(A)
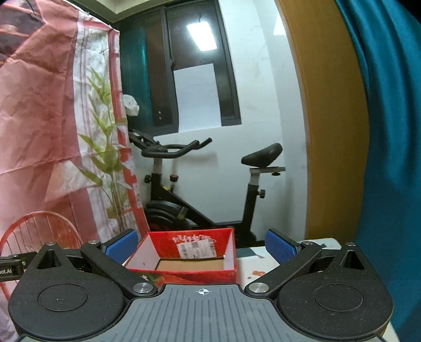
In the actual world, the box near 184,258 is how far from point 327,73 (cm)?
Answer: ~90.4 centimeters
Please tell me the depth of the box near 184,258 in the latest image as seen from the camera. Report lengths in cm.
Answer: ~67.5 centimeters
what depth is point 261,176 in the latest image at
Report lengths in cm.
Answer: ~132.4 centimeters
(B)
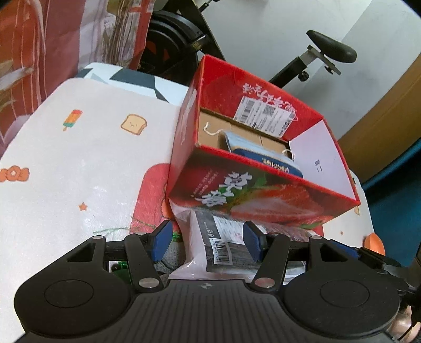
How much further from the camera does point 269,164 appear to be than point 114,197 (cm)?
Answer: ~6.5 centimeters
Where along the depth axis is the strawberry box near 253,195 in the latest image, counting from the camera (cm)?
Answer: ~23.6 centimeters
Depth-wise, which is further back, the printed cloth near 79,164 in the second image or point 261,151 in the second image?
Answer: point 261,151 in the second image
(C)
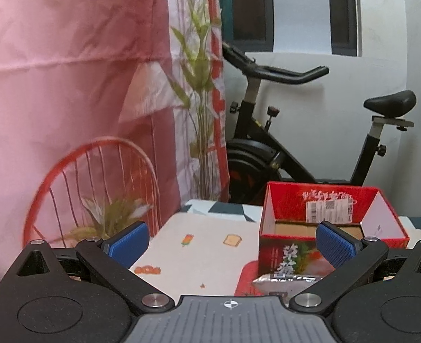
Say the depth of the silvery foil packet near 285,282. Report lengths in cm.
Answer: ~36.6 centimeters
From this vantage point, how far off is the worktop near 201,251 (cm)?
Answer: ~60.2 centimeters
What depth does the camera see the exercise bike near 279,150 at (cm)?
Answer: ~112.1 centimeters
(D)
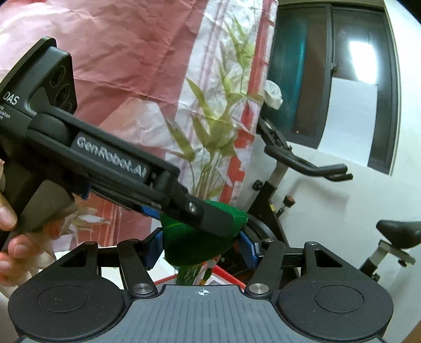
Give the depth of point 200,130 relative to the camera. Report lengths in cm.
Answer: ~59.7 centimeters
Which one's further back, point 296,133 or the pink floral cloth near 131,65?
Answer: point 296,133
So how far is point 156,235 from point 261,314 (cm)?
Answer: ~9.3 centimeters
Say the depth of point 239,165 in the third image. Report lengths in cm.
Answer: ~118.5 centimeters
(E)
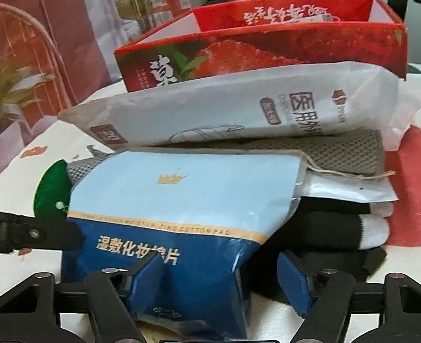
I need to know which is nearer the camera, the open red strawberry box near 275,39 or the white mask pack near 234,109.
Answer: the white mask pack
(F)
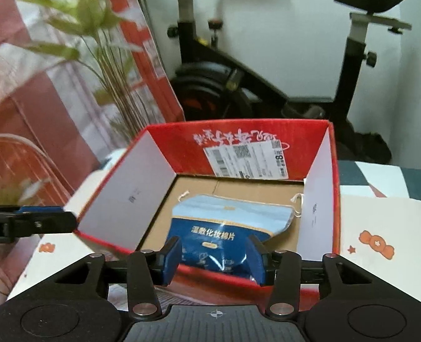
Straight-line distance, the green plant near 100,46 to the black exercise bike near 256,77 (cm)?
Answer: ~52.1 centimeters
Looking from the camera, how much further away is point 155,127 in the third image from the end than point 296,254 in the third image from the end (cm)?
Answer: ~40.4 centimeters
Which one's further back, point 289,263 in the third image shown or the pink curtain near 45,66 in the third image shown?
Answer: point 289,263 in the third image shown
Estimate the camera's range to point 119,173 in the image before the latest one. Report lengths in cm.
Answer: ~24.0 centimeters
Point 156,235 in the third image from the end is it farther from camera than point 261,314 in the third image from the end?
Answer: yep
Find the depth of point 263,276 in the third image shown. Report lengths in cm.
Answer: ~38.3 centimeters
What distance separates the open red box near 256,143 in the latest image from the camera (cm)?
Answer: ~33.6 centimeters
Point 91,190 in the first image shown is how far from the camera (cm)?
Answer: ~72.6 centimeters
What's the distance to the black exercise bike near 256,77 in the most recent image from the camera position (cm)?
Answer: ~76.5 centimeters
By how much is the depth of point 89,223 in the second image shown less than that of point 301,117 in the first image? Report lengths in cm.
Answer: 52.4 centimeters
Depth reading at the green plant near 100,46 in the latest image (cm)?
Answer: ~53.0 centimeters
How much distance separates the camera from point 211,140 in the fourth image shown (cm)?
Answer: ~63.7 centimeters
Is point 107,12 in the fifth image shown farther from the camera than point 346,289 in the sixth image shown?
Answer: yep
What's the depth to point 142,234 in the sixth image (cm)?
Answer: ~37.0 centimeters
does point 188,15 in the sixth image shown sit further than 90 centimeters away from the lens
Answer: nope
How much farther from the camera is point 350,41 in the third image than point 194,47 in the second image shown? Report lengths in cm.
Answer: 46.3 centimeters
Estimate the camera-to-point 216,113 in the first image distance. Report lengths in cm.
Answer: ~140.0 centimeters
